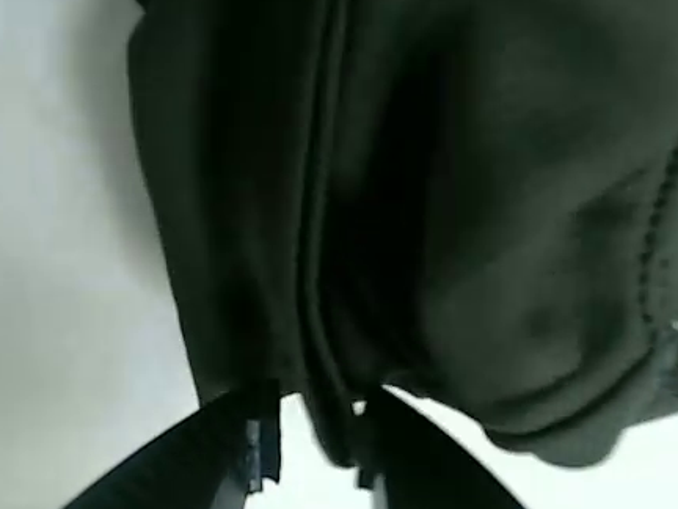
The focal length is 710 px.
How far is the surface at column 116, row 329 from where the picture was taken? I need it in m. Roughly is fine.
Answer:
It's roughly 0.13m from the lens.
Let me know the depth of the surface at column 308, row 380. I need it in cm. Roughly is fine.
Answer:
About 12cm from the camera.
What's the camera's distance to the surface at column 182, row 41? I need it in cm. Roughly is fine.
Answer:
11cm, roughly.
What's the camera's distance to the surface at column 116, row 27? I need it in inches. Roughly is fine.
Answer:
I'd say 4in.
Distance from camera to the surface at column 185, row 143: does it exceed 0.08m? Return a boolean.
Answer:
True
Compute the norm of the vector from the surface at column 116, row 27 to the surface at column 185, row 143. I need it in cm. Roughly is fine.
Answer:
I get 2cm.
